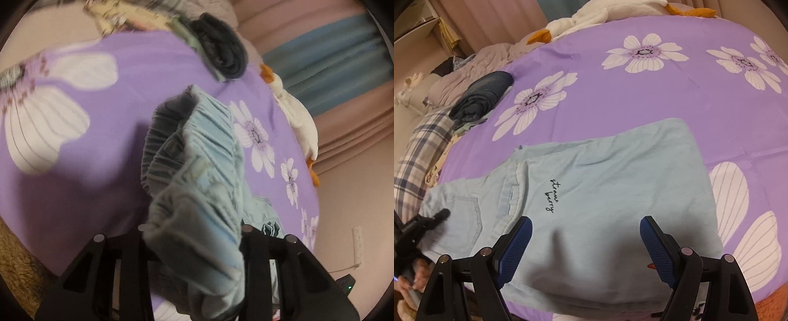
[request] How far away does the spot at pixel (650, 100) sit from the point where this was shot? Tell me briefly.
[reply] Depth: 233 mm.
[request] What is the depth value of the spot at pixel (463, 185)? Answer in a sentence.
[reply] Its depth is about 236 mm.
[request] Of the spot at pixel (640, 105) and the spot at pixel (593, 211), which has the smaller depth? Tell me briefly.
[reply] Closer: the spot at pixel (593, 211)
